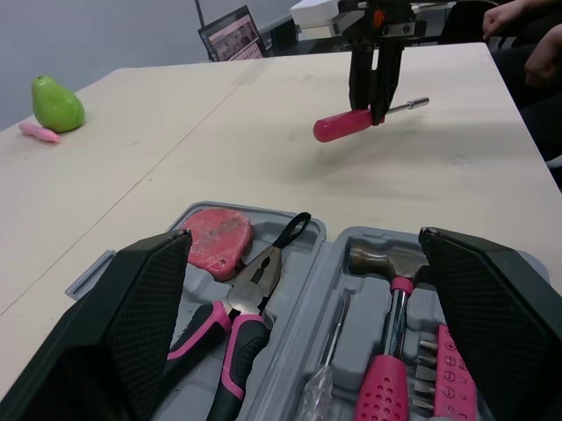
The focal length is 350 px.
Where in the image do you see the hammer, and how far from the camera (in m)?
(374, 259), 0.221 m

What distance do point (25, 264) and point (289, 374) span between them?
0.891 feet

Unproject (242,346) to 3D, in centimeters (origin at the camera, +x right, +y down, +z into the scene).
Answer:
(-2.1, 7.1, 18.0)

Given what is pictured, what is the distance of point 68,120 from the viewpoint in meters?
0.54

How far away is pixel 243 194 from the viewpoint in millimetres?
320

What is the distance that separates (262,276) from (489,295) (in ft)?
0.53

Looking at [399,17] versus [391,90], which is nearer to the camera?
[399,17]

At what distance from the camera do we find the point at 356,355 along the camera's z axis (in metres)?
0.17

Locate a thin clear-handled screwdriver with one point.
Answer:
(329, 342)

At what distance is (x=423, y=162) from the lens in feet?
1.01

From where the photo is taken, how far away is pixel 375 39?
0.28 m

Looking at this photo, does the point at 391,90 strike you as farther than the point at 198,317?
Yes

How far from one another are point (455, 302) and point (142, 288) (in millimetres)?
71

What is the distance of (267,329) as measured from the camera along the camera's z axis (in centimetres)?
19.1

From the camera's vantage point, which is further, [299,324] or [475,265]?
[299,324]

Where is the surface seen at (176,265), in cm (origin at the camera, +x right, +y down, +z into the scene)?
(-2.7, 1.4, 8.8)

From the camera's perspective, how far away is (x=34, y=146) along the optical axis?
0.54 metres

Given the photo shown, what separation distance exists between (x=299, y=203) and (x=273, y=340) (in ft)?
0.43

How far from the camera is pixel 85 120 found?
0.59 meters
